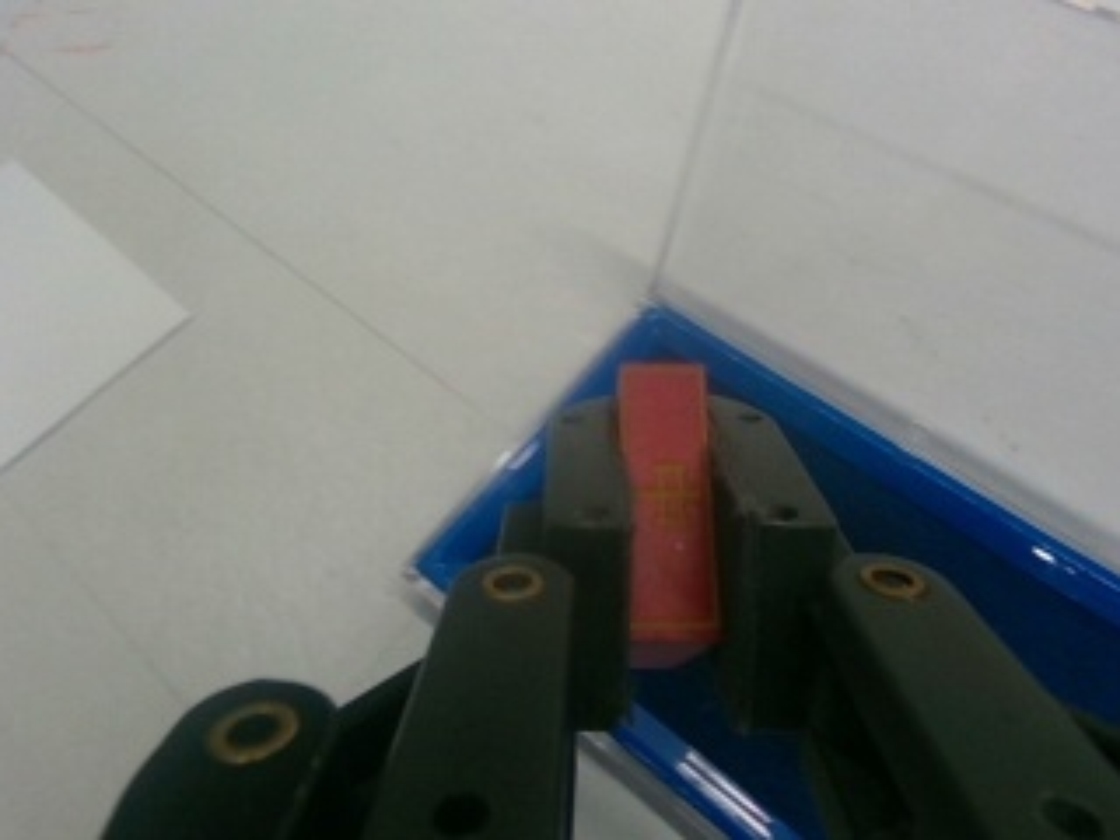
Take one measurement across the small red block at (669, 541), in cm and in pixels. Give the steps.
Real size ≈ 3.7 cm
Opposite edges: (661, 365), (676, 662)
Size in the image = √((676 − 661)² + (662 − 365)²) = 297 px
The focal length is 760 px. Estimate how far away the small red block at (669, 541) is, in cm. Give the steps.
Depth = focal length × real size ÷ size in the image = 760 × 3.7 ÷ 297 = 9.5 cm
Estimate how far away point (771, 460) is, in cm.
8.9
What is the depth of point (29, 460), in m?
0.194
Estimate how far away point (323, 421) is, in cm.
19.2
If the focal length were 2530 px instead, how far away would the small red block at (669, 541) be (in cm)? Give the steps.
Depth = focal length × real size ÷ size in the image = 2530 × 3.7 ÷ 297 = 31.5 cm
